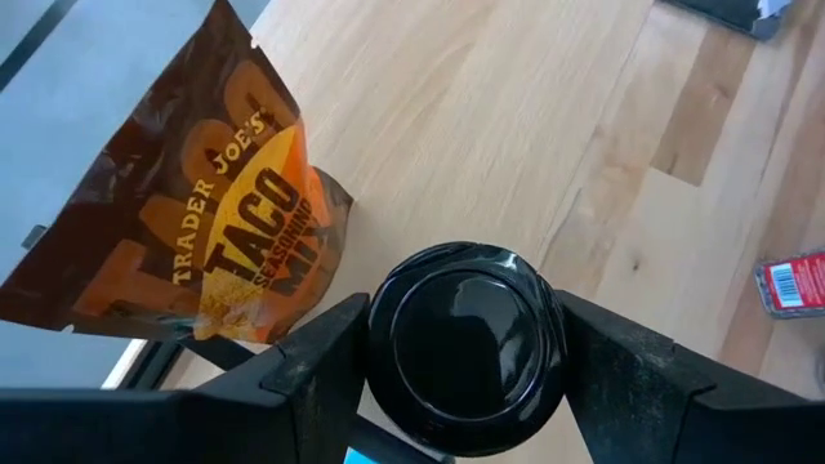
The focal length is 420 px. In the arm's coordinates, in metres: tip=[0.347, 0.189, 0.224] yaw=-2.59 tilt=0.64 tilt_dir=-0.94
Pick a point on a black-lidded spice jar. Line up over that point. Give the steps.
Black-lidded spice jar: pixel (467, 347)
Spot straight below the gripper: (454, 308)
Error right in the picture ~ 0.002 m
Error up in the picture ~ -0.010 m
Picture right, in the arm's axes = (cos(yaw), sin(yaw)) = (cos(-2.59), sin(-2.59)) = (-0.852, -0.524)
Picture up, in the arm's axes = (-sin(yaw), cos(yaw)) = (0.524, -0.852)
Move = error right * picture right + error up * picture up = 0.002 * (-0.852, -0.524) + (-0.010) * (0.524, -0.852) = (-0.007, 0.007) m
Target = tip + move = (0.347, 0.189) + (-0.007, 0.007) = (0.340, 0.196) m
Length of the move = sqrt((-0.007)**2 + 0.007**2) = 0.010 m
Lined up before the move (within 0.02 m)? 0.010 < 0.02, so yes
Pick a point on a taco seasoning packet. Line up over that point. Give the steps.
Taco seasoning packet: pixel (226, 219)
Spot straight below the gripper: (454, 308)
Error right in the picture ~ -0.062 m
Error up in the picture ~ 0.024 m
Picture right, in the arm's axes = (cos(yaw), sin(yaw)) = (cos(-2.59), sin(-2.59)) = (-0.852, -0.524)
Picture up, in the arm's axes = (-sin(yaw), cos(yaw)) = (0.524, -0.852)
Move = error right * picture right + error up * picture up = -0.062 * (-0.852, -0.524) + 0.024 * (0.524, -0.852) = (0.065, 0.012) m
Target = tip + move = (0.347, 0.189) + (0.065, 0.012) = (0.412, 0.201) m
Length of the move = sqrt(0.065**2 + 0.012**2) = 0.066 m
Lined up before the move (within 0.02 m)? 0.066 >= 0.02, so no
